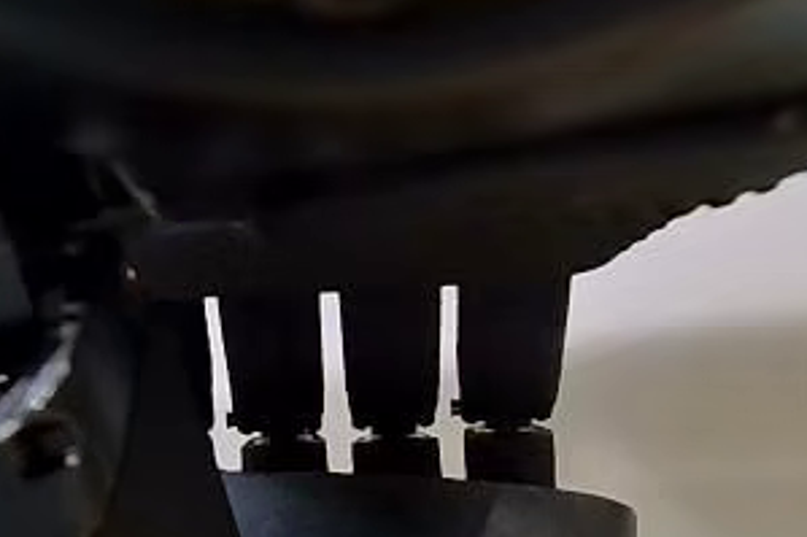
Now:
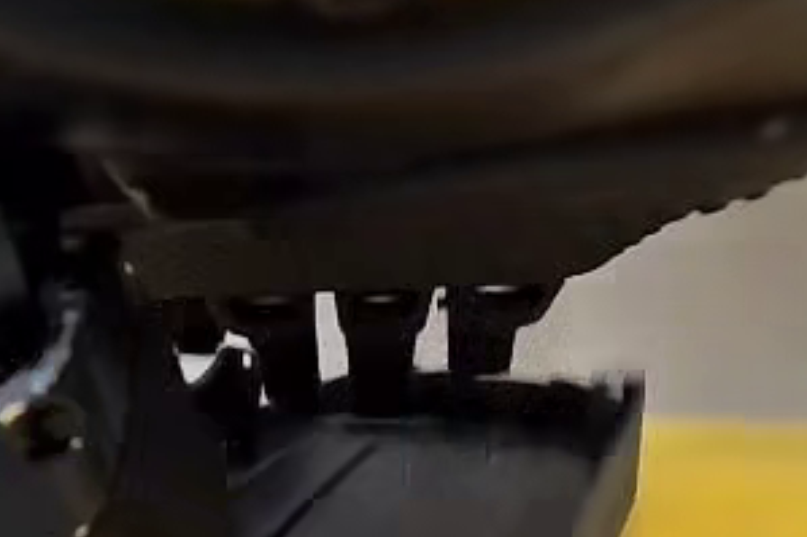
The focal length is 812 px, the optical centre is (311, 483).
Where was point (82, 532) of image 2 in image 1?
on the gripper
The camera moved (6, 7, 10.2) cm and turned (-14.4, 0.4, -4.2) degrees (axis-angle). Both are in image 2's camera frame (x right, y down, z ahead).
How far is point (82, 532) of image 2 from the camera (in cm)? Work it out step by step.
Match in image 1: it moves with the camera, so can't triangulate
Estimated depth ≈ 5.5 cm
